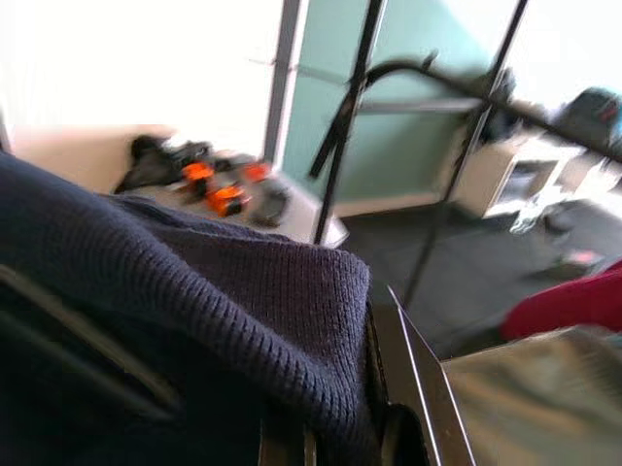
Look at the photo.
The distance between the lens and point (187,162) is 112 centimetres.
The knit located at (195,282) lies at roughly 7 centimetres from the camera.
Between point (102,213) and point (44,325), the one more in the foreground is point (102,213).
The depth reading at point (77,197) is 8 centimetres.
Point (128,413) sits 10 centimetres from the camera.
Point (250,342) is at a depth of 6 centimetres.
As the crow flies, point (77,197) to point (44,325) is 4 centimetres.
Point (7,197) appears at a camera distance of 8 centimetres.
